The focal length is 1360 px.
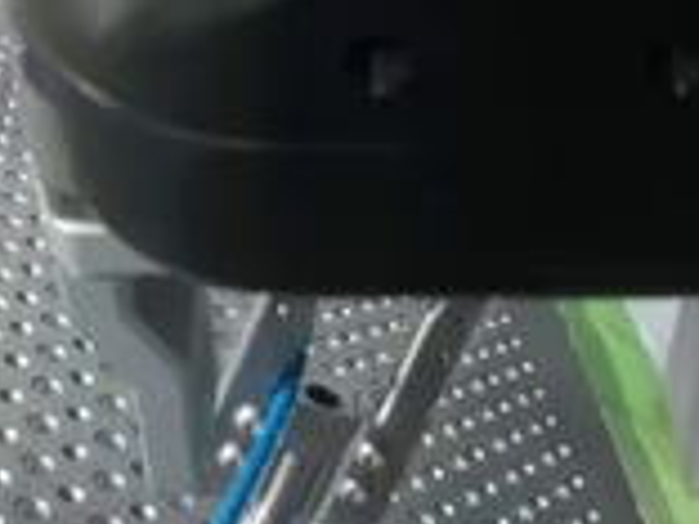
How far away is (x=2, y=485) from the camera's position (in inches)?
14.03

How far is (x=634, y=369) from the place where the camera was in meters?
0.595

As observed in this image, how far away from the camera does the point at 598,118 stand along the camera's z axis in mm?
83

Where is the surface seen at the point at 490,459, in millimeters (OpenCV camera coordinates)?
(49, 68, 469)

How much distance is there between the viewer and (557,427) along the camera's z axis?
1.687 feet

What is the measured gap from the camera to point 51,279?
46.3 cm

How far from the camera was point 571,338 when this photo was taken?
0.599 meters

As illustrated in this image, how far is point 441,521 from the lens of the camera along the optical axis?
16.57 inches

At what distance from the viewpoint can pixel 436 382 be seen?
0.198 meters

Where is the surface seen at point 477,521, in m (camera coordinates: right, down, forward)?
(0.041, 0.083, 0.429)

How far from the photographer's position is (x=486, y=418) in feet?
1.627
